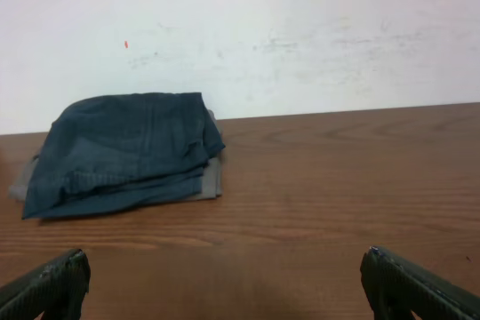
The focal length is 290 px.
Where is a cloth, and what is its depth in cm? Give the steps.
Location: (132, 143)
Opposite edges: (38, 161), (222, 143)
Size in pixels = sqrt((222 - 38)**2 + (161 - 143)**2) = 185 px
Real size ~ 25.9 cm
Distance from the camera = focal length * real size / size in pixels = 290 * 25.9 / 185 = 40.6 cm
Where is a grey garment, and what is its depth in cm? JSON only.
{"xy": [211, 191], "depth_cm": 38.5}
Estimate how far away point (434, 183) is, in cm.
38.2
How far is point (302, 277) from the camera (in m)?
0.278
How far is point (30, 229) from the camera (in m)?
0.366
